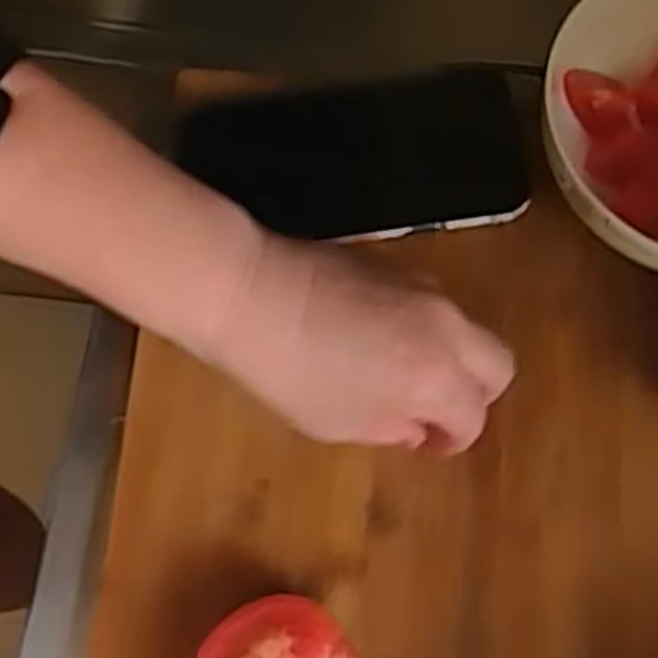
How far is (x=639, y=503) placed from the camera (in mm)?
417

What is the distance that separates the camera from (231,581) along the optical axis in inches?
16.93

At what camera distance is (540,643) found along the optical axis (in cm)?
41.1

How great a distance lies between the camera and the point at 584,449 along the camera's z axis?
16.74 inches

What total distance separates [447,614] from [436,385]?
12.2 cm

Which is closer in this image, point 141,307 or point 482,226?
point 141,307

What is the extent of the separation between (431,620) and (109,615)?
0.14 metres

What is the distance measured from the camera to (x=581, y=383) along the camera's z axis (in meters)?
0.43

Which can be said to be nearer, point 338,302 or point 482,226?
point 338,302

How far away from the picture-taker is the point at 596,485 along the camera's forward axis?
1.378ft

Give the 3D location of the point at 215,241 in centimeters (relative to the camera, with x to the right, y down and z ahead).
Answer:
(-4.0, -3.1, 34.4)

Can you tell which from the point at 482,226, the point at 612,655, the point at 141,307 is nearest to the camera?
the point at 141,307

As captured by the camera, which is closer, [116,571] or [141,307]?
[141,307]

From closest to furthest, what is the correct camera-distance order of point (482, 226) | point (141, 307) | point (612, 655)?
point (141, 307), point (612, 655), point (482, 226)

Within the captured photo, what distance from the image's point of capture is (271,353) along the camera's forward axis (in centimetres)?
34.7

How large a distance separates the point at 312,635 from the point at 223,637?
0.04 metres

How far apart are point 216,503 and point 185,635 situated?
0.179 feet

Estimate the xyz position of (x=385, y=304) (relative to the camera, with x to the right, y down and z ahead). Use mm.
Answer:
(21, -9, 353)

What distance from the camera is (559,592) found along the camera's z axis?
41.4 centimetres

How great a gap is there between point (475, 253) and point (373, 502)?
124 mm

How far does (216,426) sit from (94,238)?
0.430 feet

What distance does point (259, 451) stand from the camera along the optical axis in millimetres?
432

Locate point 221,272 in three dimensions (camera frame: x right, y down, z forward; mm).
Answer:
(-37, -20, 342)
